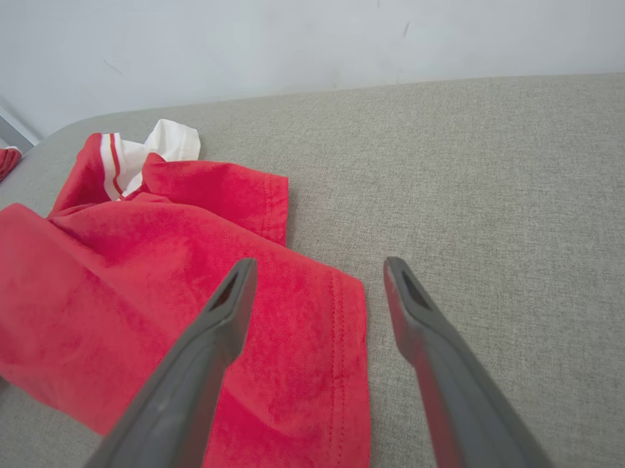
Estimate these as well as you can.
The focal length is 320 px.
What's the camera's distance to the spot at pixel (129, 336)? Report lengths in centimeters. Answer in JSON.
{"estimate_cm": 19.2}
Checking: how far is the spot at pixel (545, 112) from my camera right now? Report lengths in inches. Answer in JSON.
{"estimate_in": 9.2}
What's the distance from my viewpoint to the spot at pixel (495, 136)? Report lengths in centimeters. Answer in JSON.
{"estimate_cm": 22.8}
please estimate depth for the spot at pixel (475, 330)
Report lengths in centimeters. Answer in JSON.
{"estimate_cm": 14.6}
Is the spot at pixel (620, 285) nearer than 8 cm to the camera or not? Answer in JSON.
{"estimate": false}
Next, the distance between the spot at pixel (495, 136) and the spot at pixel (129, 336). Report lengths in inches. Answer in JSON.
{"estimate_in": 11.0}
